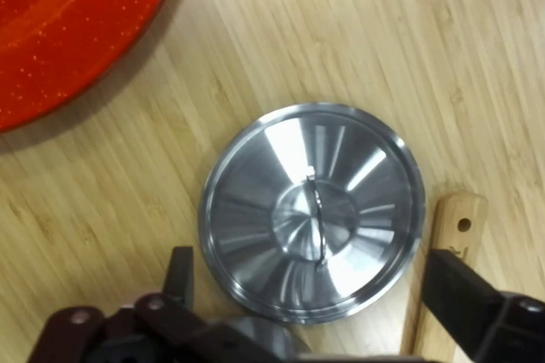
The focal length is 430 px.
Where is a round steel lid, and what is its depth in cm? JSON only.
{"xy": [239, 214], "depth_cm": 22.7}
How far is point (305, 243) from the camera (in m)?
0.232
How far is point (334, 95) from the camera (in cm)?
21.9
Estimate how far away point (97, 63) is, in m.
0.189
